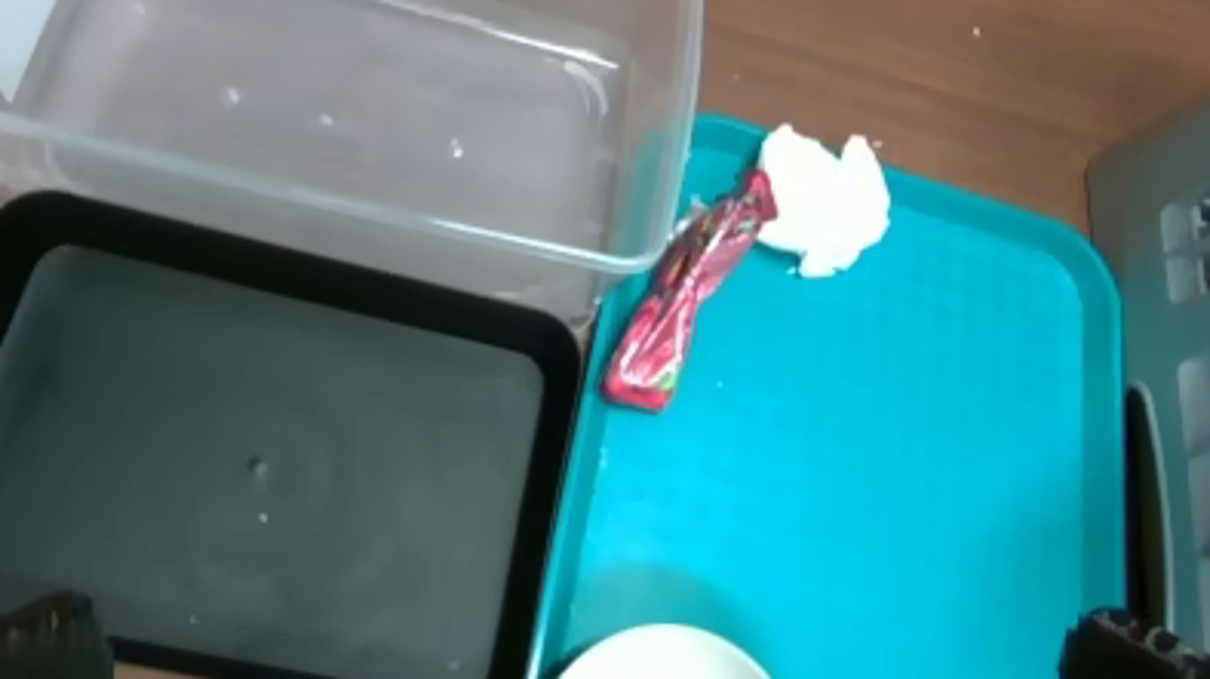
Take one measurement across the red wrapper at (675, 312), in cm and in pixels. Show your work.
Real span: about 14.0 cm
Edge pixels: (624, 404), (755, 171)
Apparent span = sqrt((755 - 624)^2 + (404 - 171)^2) = 267 px
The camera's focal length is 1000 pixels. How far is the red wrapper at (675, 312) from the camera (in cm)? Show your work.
Depth = focal length * real span / apparent span = 1000 * 14.0 / 267 = 52.4 cm
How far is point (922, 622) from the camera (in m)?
0.505
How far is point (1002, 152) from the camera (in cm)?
63.1
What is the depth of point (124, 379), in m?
0.455
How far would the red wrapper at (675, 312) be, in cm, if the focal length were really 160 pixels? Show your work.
Depth = focal length * real span / apparent span = 160 * 14.0 / 267 = 8.4 cm
